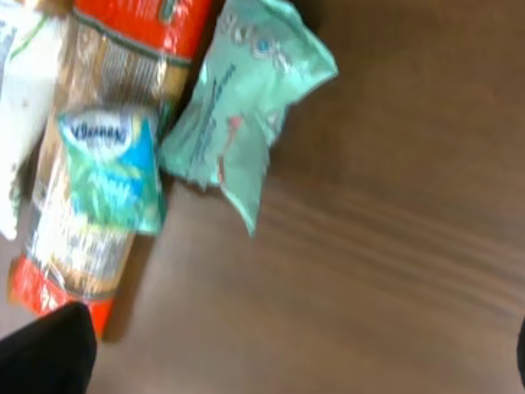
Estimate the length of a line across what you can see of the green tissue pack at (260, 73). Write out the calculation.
Physical size ≈ 10.4 cm
Endpoints: (202, 185), (294, 9)
Size in pixels = √((294 − 202)² + (185 − 9)²) = 199 px
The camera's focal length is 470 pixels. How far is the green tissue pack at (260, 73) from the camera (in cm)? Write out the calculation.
Depth = focal length × physical size ÷ size in pixels = 470 × 10.4 ÷ 199 = 24.6 cm
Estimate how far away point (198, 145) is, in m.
0.251
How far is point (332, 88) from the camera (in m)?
0.262
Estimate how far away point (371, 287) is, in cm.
27.5
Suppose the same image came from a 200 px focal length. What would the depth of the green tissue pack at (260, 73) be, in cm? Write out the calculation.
Depth = focal length × physical size ÷ size in pixels = 200 × 10.4 ÷ 199 = 10.5 cm
